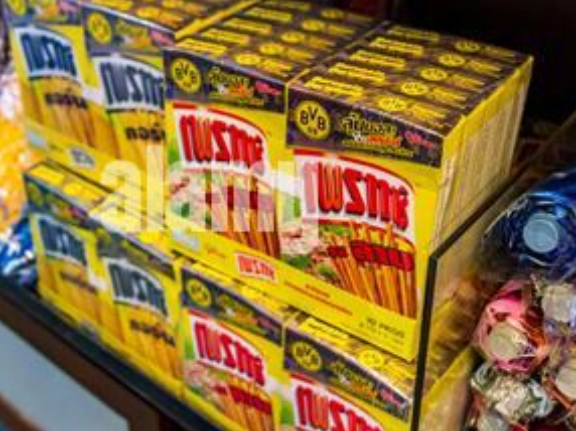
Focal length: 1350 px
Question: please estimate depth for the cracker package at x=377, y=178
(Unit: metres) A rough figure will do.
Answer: It's roughly 0.85 m from the lens.

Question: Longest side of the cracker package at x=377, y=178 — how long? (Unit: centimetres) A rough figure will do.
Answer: I'd guess 21 cm.

